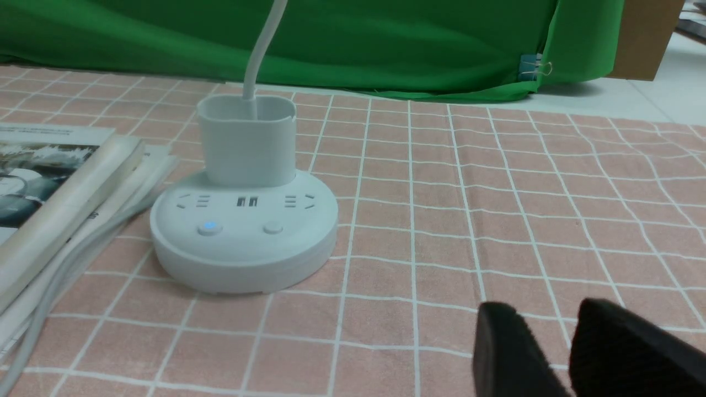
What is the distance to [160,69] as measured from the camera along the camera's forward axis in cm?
63.1

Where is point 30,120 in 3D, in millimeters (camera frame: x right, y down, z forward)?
(-338, -89, 510)

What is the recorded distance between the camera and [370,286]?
346mm

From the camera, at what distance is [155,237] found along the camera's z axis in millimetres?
336

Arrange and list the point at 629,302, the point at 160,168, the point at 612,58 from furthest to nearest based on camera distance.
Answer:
the point at 612,58
the point at 160,168
the point at 629,302

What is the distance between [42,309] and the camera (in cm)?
30.3

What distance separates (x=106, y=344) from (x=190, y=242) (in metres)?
0.076

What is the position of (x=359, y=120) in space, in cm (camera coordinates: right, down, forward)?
(-0.4, -9.9, 56.5)

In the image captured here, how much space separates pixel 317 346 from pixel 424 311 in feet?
0.247

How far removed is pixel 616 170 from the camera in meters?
0.502

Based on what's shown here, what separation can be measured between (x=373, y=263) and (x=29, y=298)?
0.220 metres

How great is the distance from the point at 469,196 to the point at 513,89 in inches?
10.01

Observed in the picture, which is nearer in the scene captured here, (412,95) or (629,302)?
(629,302)

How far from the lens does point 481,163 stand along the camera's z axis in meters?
0.499

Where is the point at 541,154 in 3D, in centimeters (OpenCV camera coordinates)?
(18.6, -5.6, 52.3)

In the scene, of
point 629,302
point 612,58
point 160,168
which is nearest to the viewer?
point 629,302

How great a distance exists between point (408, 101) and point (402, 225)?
25.7cm

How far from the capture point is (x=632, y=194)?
46.7 centimetres

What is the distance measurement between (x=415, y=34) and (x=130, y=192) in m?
0.385

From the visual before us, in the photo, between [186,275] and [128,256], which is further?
[128,256]

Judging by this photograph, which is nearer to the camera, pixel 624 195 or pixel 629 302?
pixel 629 302

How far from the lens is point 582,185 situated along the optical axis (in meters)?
0.474

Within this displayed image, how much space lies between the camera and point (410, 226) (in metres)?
0.406
